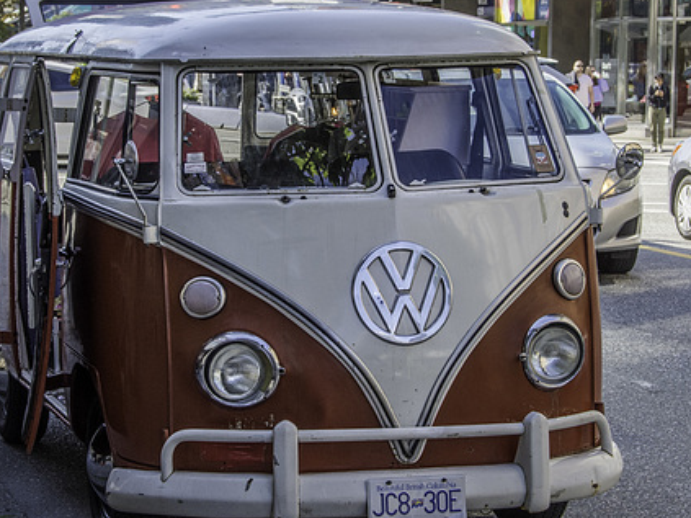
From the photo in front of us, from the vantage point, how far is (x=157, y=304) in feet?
15.9

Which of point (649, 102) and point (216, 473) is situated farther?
point (649, 102)

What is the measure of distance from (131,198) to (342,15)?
1.01 metres

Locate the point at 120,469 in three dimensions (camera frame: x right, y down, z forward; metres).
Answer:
(-0.75, 0.70, 4.88)

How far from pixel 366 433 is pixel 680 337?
16.7 feet

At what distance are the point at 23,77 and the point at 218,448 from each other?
8.25ft

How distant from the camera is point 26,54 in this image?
257 inches

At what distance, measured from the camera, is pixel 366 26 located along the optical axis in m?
5.22

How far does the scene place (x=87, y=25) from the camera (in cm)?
606

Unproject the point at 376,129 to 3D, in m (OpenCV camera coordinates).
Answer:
(0.11, -0.46, 5.19)

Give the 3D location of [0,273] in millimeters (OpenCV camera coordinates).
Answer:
(-1454, 62, 6178)

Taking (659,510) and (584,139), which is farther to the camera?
(584,139)

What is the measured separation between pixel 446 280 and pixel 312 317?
1.59 feet

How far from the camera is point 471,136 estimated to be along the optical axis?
17.9ft

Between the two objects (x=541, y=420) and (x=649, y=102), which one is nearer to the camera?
(x=541, y=420)

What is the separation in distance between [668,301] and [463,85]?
18.7 feet

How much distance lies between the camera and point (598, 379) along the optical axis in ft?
17.2

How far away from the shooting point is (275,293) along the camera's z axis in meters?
4.85

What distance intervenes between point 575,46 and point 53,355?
31.9 meters

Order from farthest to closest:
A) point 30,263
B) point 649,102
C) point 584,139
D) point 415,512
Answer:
point 649,102, point 584,139, point 30,263, point 415,512

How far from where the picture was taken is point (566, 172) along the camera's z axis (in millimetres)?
5380

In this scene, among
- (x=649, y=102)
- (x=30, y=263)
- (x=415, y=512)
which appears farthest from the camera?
(x=649, y=102)

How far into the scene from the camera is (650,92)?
28.8 meters
